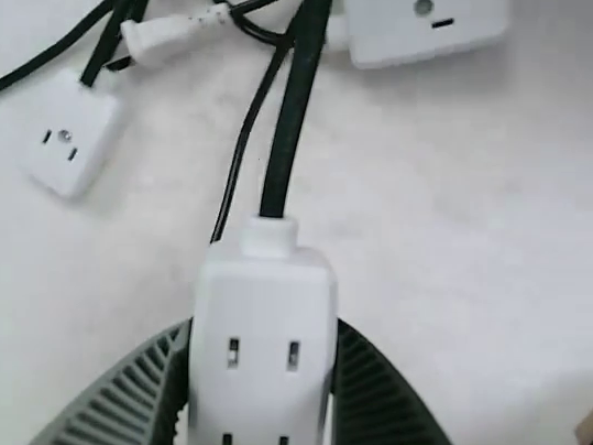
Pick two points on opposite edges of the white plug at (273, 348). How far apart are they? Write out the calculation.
True span ≈ 3.1 cm
Opposite edges: (190, 343), (334, 352)
Apparent span = sqrt((334 - 190)^2 + (352 - 343)^2) = 144 px
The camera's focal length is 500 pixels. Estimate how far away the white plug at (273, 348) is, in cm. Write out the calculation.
Distance = focal length * true span / apparent span = 500 * 3.1 / 144 = 10.8 cm
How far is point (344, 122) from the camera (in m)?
0.194
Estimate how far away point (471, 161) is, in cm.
18.6
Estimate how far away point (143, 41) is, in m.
0.184
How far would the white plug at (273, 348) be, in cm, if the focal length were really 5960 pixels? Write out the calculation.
Distance = focal length * true span / apparent span = 5960 * 3.1 / 144 = 128.3 cm
